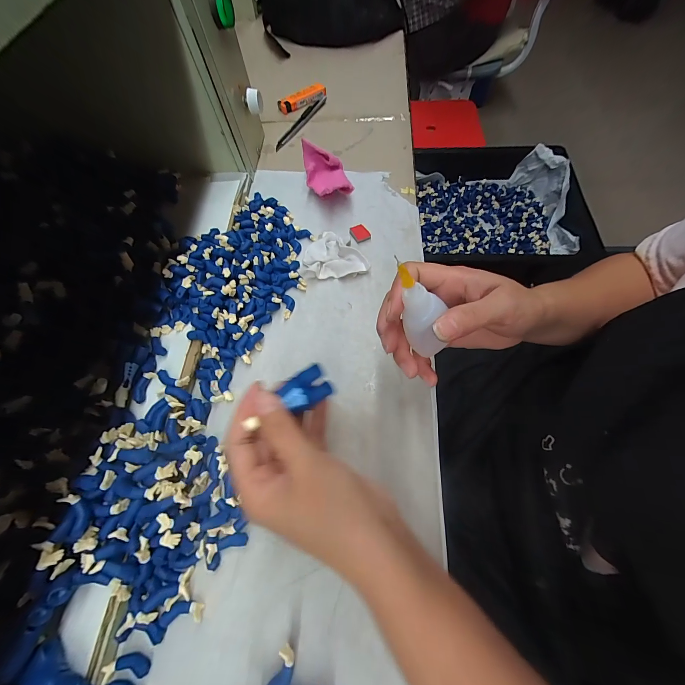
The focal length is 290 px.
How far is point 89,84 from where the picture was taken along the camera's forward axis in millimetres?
306

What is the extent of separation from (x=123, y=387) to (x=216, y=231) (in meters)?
0.191

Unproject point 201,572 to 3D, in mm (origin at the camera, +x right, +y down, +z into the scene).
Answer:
(-107, 175, 224)

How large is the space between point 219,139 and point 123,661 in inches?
19.00

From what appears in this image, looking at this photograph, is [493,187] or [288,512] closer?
[288,512]

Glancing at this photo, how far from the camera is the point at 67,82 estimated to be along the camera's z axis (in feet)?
0.993

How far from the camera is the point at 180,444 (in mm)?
244

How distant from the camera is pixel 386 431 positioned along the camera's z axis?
0.259 m

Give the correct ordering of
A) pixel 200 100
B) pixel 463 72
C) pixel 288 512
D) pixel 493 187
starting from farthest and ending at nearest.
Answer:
pixel 463 72 > pixel 493 187 > pixel 200 100 > pixel 288 512

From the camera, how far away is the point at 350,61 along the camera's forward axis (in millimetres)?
559

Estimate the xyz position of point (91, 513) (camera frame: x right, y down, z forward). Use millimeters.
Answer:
(-175, 119, 204)

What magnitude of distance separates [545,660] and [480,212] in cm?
71.6

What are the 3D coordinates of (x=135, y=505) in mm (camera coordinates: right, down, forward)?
(-152, 119, 215)

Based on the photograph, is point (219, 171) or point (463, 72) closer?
point (219, 171)

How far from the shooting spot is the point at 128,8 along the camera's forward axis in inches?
9.95

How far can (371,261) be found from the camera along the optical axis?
328 millimetres

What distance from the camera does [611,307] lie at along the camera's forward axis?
0.791 feet

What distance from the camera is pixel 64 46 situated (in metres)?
0.280

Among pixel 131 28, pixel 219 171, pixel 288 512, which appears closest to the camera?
pixel 288 512

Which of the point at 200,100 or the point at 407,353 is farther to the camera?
the point at 200,100

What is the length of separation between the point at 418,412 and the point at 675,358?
6.76 inches

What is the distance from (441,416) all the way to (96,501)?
345 mm

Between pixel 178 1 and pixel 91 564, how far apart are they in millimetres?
439
